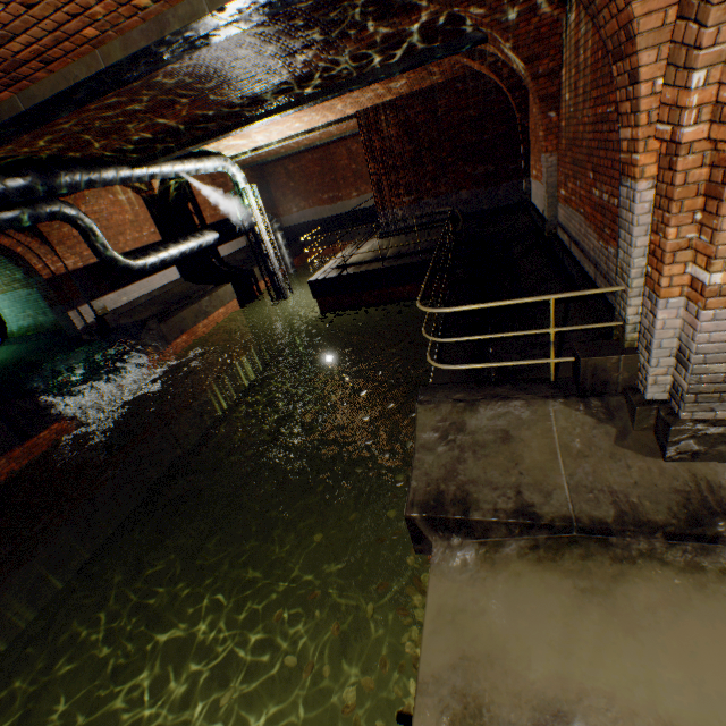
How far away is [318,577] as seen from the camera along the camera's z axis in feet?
28.3

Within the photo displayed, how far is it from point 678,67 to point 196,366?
1425 cm

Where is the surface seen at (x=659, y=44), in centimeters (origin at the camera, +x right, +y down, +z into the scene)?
(198, -212, 242)

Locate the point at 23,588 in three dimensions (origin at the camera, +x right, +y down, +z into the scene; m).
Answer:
(-7.84, 5.20, 8.38)

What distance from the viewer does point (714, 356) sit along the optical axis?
2.79 meters

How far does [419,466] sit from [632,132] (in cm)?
347

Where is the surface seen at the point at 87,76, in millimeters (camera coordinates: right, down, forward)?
(-2683, -2794, 3541)

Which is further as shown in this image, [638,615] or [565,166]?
[565,166]

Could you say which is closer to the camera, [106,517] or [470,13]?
[470,13]

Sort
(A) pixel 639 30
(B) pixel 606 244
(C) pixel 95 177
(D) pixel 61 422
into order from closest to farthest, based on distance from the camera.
(A) pixel 639 30 < (B) pixel 606 244 < (C) pixel 95 177 < (D) pixel 61 422

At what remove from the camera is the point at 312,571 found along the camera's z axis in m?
8.82

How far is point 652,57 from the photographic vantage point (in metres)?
2.46

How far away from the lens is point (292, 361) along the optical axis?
18641 mm

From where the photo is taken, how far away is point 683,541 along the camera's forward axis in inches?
111

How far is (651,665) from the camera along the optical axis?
7.43 ft

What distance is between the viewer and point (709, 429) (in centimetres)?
298

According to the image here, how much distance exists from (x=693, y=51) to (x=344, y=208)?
22527mm

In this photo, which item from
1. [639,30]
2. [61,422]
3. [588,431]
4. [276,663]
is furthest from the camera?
[61,422]

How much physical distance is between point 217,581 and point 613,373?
32.7 ft

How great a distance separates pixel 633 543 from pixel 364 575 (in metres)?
6.72

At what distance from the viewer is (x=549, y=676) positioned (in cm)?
240

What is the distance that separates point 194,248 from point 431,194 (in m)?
8.88

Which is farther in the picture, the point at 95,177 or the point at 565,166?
the point at 95,177
